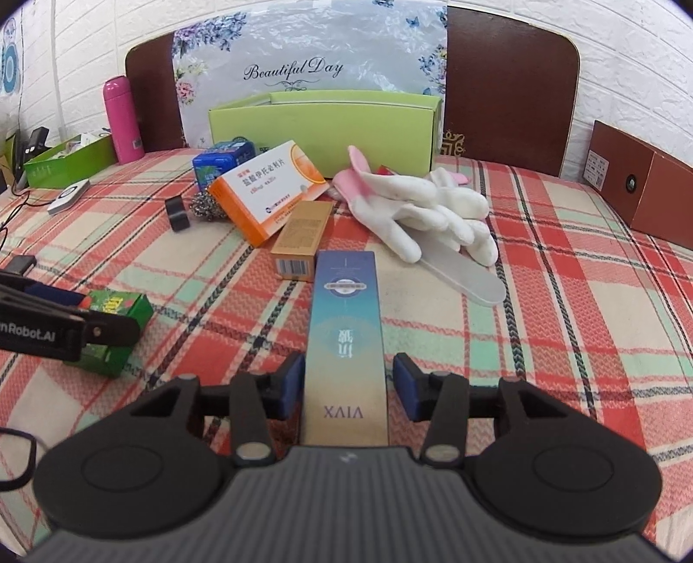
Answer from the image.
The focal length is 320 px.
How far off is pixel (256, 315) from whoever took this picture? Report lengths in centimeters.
20.1 cm

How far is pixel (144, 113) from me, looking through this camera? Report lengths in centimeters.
52.2 cm

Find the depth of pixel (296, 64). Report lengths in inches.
16.6 in

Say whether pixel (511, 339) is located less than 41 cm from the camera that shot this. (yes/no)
yes

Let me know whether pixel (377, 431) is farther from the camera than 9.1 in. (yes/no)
no

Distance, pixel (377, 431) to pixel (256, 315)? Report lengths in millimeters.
120 mm

